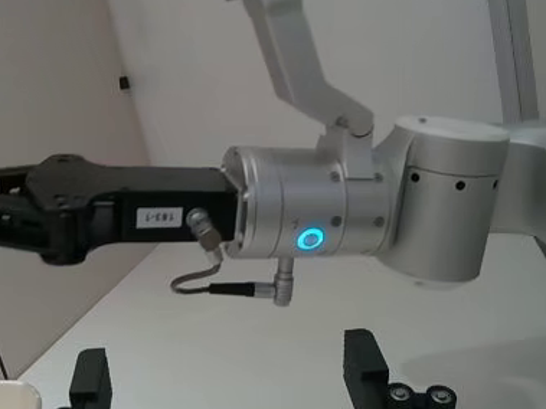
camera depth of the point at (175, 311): 64.6 centimeters.
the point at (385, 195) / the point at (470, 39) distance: 52.0 centimeters.
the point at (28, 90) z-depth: 60.3 centimeters.
